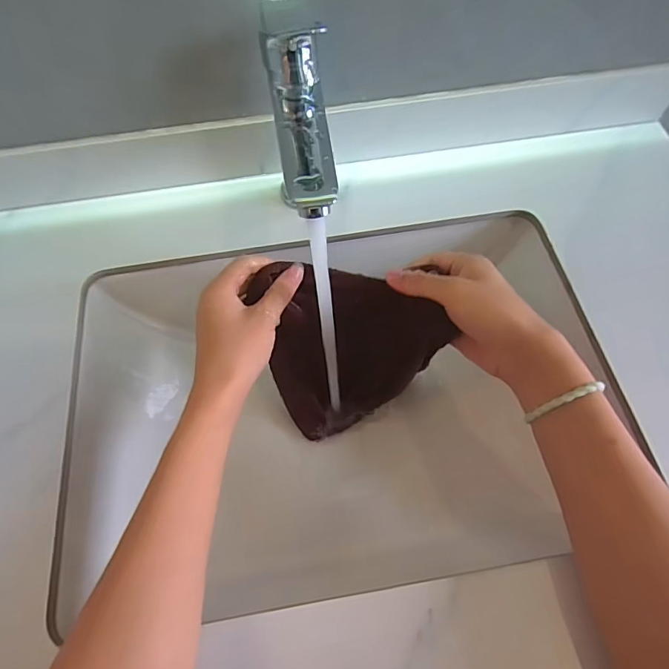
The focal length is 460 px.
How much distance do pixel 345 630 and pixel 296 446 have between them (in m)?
0.21

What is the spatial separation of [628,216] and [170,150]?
452mm

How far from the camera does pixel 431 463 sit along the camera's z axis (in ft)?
1.51

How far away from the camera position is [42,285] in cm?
47.2

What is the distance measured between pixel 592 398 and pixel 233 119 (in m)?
0.38

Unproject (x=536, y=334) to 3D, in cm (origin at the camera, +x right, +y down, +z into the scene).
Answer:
(14.4, 0.0, 32.6)

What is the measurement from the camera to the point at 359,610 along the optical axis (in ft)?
0.99

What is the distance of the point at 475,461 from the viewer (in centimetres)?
44.2

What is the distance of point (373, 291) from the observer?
413 mm

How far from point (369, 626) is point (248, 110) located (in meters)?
0.43

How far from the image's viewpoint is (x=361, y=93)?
0.44m

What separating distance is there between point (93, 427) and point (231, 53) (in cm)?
34.0

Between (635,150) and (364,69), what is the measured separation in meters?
0.30

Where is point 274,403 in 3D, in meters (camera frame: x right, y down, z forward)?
(-0.069, 0.078, 0.521)

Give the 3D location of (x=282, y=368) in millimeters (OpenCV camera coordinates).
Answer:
(-53, 34, 465)

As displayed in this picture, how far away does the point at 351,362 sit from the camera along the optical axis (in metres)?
0.47

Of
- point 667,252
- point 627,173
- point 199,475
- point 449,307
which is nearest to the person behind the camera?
point 199,475

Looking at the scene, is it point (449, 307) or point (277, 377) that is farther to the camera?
point (277, 377)

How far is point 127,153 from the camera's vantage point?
17.58 inches

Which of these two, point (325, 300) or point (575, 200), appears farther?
point (575, 200)

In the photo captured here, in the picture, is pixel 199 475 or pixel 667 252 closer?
pixel 199 475

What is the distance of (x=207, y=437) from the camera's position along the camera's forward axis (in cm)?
31.7

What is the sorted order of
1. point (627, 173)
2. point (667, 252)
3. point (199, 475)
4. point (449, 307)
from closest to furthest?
point (199, 475) → point (449, 307) → point (667, 252) → point (627, 173)
